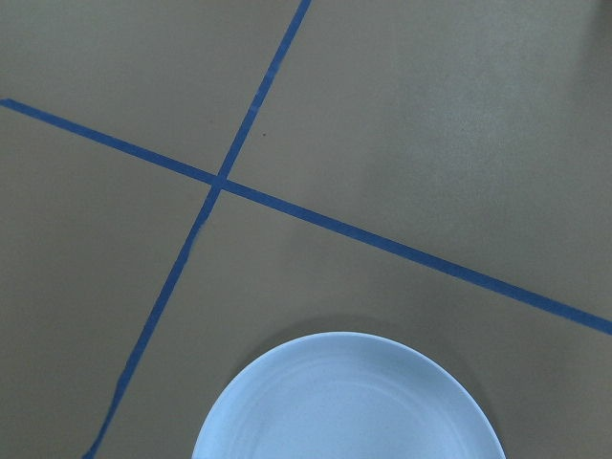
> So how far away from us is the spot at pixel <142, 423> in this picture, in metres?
0.366 metres
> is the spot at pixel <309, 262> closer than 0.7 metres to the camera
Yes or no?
yes
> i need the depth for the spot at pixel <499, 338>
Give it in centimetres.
34.8 centimetres
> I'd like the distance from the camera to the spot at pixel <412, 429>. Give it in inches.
13.2 inches
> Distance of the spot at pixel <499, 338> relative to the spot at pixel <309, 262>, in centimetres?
16.4 centimetres
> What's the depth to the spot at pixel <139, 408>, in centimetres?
36.9 centimetres
